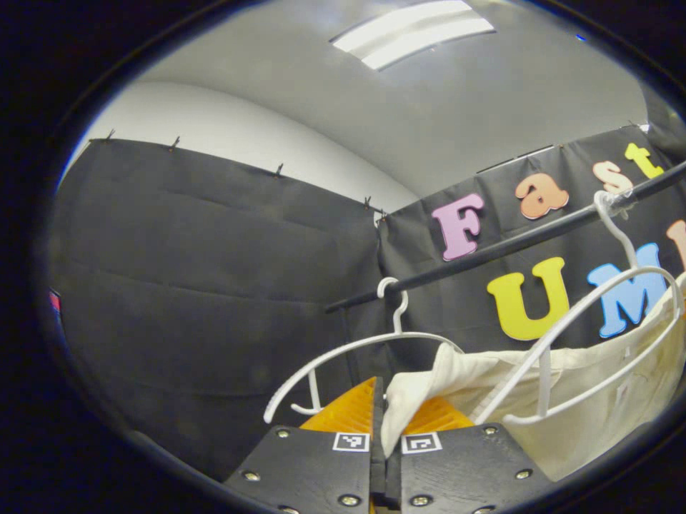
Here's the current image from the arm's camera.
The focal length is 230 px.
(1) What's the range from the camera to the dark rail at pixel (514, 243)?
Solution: It's roughly 7.9 inches from the lens.
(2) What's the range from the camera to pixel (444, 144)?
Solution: It's roughly 80.8 inches from the lens.
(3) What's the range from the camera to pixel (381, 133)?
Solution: It's roughly 83.2 inches from the lens.
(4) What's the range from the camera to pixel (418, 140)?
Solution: It's roughly 82.6 inches from the lens.
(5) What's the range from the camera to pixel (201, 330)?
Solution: It's roughly 22.6 inches from the lens.
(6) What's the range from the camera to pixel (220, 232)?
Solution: It's roughly 30.4 inches from the lens.
